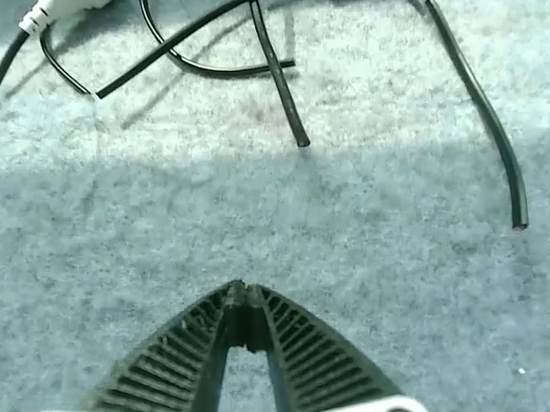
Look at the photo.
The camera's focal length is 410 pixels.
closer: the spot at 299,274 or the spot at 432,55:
The spot at 299,274.
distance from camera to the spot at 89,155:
202 millimetres.
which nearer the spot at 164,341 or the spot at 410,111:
The spot at 164,341.
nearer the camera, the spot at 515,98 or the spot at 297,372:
The spot at 297,372.
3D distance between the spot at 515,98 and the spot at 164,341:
182 millimetres.
